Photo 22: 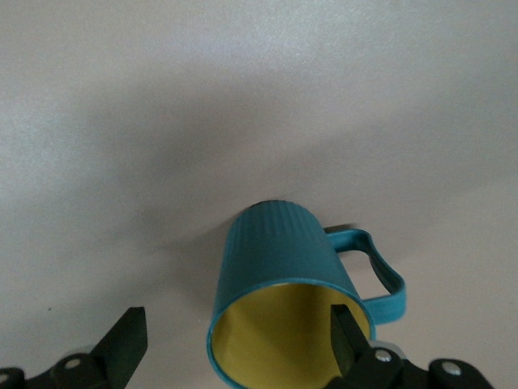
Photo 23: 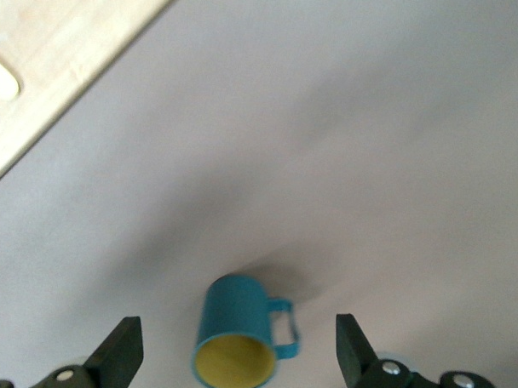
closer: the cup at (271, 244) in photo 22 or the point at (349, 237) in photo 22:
The cup at (271, 244) in photo 22
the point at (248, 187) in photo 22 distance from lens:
22.3 cm
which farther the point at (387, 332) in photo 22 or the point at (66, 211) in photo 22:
The point at (387, 332) in photo 22
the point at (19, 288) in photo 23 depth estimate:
36.9 cm
